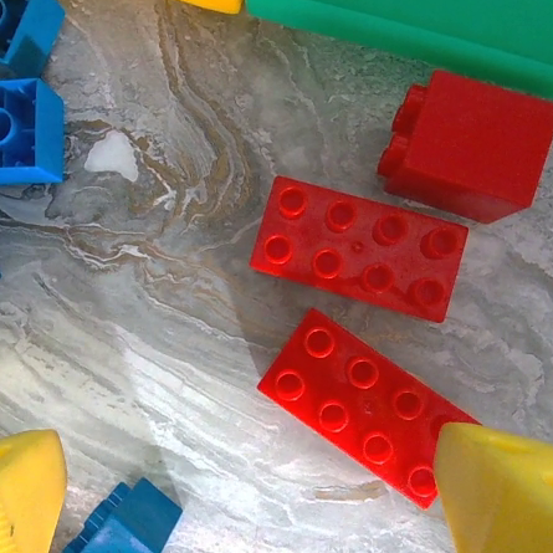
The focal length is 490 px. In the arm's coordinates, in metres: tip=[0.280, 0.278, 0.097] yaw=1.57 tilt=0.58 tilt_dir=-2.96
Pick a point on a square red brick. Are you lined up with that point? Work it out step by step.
Square red brick: at (474, 143)
Going straight down, the gripper lands at: (272, 404)
Gap right in the picture ≈ 0.062 m
Gap up in the picture ≈ 0.075 m
Picture right, in the arm's axes = (cos(yaw), sin(yaw)) = (cos(1.57), sin(1.57)) = (0.001, 1.000)
Picture up, in the arm's axes = (-sin(yaw), cos(yaw)) = (-1.000, 0.001)
Move = gap right × picture right + gap up × picture up = 0.062 × (0.001, 1.000) + 0.075 × (-1.000, 0.001) = (-0.075, 0.062) m
Goal = tip + move = (0.280, 0.278) + (-0.075, 0.062) = (0.205, 0.340) m
Distance to move = √((-0.075)² + 0.062²) = 0.097 m
Lined up (within 0.02 m)? 0.097 ≥ 0.02, so no
